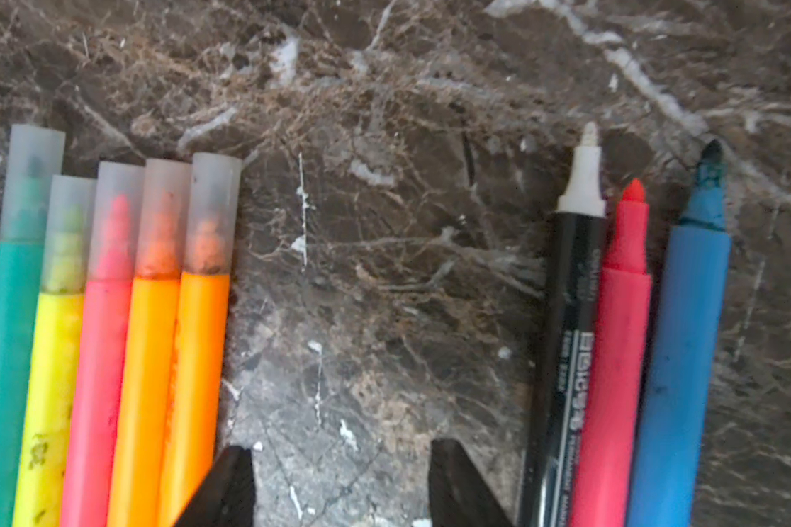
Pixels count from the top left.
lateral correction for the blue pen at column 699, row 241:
right
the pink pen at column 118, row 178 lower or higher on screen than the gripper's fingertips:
higher
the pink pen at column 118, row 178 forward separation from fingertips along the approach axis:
7.7 centimeters
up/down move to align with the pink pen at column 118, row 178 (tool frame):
up: 2.5 centimeters
